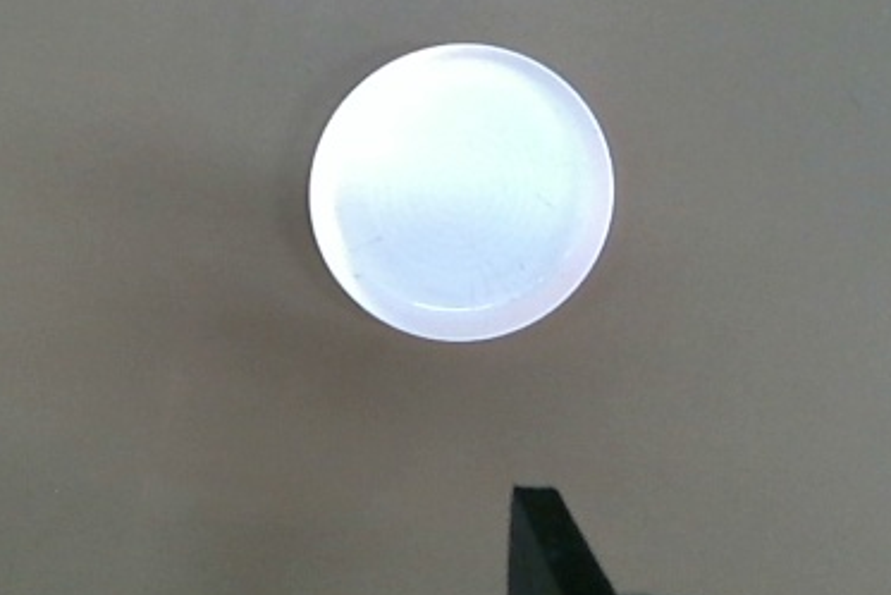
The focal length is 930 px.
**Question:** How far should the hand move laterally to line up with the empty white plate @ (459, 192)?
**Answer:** 10.8 centimeters to the right

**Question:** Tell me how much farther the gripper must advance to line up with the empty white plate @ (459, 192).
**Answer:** 41.2 centimeters

